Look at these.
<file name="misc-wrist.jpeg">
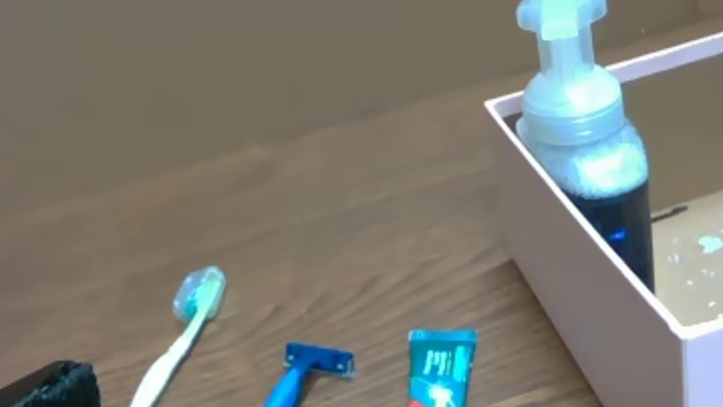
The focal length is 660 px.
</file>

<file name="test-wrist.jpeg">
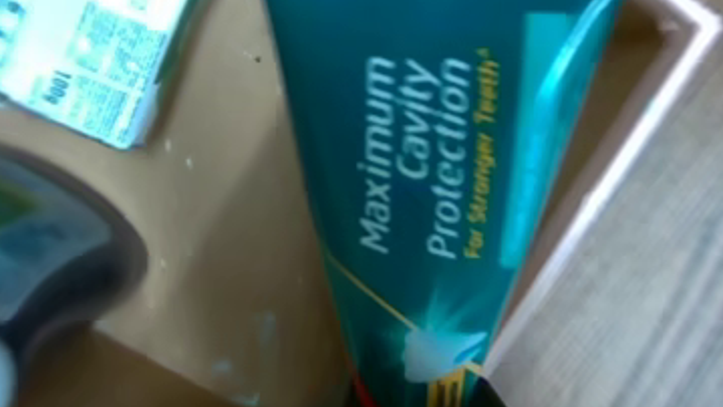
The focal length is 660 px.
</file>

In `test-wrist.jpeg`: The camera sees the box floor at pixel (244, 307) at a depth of 253 mm.
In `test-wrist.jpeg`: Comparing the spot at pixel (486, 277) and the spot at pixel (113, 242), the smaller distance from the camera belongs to the spot at pixel (486, 277).
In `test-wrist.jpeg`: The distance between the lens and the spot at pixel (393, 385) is 76 mm.
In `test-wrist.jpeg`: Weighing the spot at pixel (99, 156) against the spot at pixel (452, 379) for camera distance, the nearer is the spot at pixel (452, 379).
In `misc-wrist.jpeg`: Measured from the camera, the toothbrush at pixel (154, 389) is 373 mm away.
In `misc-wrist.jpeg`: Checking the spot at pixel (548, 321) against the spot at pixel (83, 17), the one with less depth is the spot at pixel (548, 321).
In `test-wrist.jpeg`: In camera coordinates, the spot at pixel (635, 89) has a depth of 137 mm.
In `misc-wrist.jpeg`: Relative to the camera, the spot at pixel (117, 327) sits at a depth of 440 mm.
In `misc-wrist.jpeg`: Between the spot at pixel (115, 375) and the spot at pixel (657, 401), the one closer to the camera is the spot at pixel (657, 401).
